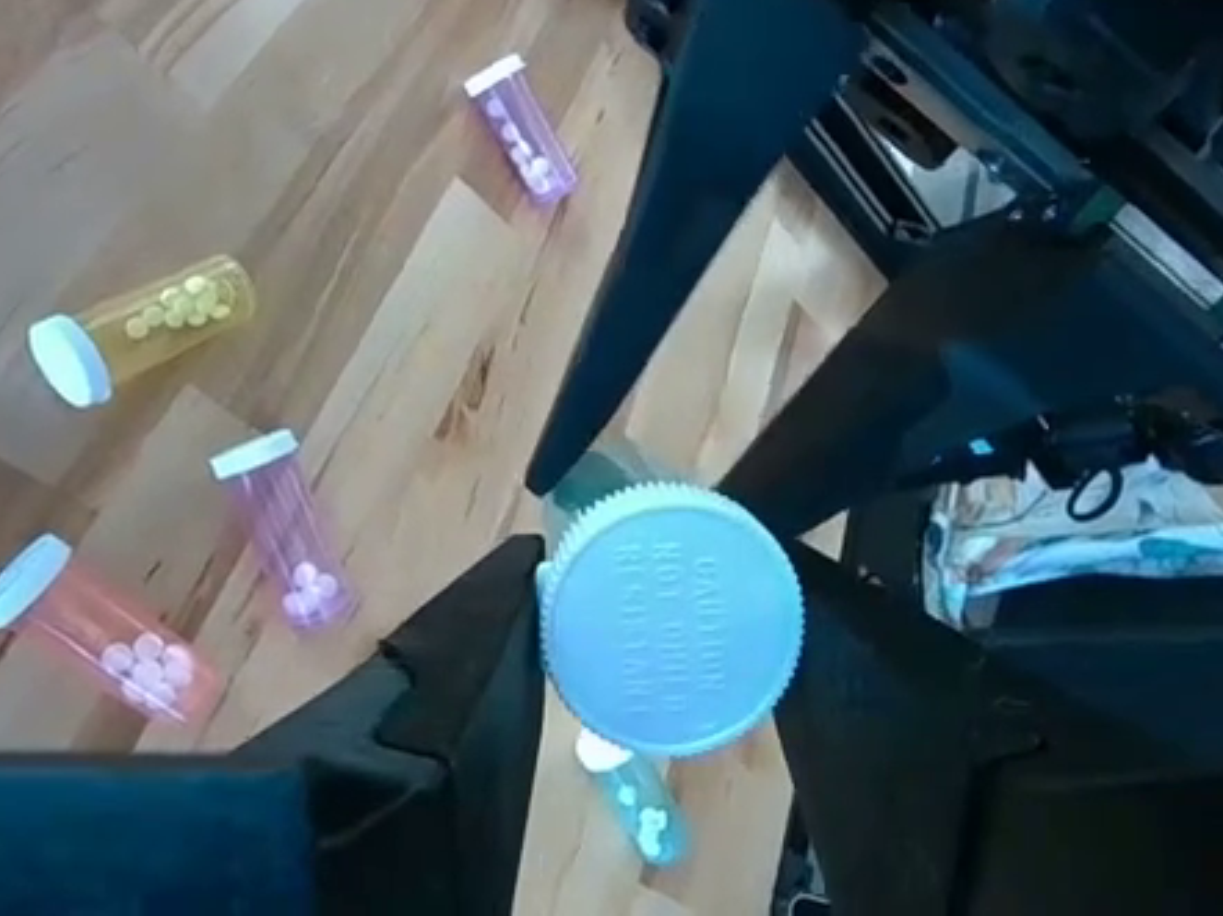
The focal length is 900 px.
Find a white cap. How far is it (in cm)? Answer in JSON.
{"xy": [67, 358], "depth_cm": 25.2}
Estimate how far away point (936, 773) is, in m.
0.064
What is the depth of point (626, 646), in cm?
8.9
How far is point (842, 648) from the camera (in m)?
0.079
